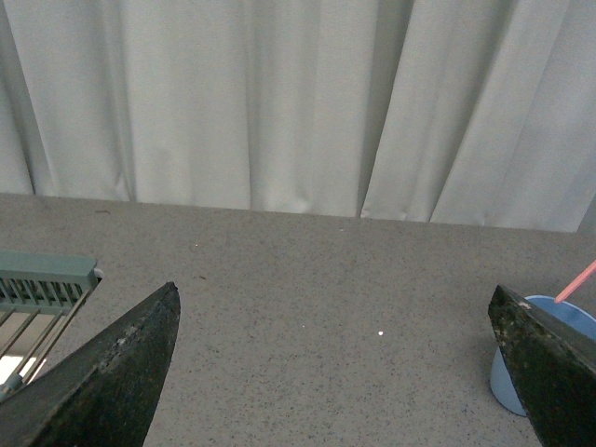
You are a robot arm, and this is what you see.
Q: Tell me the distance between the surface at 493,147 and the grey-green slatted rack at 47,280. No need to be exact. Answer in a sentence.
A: The distance from the surface at 493,147 to the grey-green slatted rack at 47,280 is 66 cm.
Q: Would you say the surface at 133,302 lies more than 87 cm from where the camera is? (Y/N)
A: N
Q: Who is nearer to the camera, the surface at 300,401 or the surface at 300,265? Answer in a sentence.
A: For the surface at 300,401 versus the surface at 300,265, closer to the camera is the surface at 300,401.
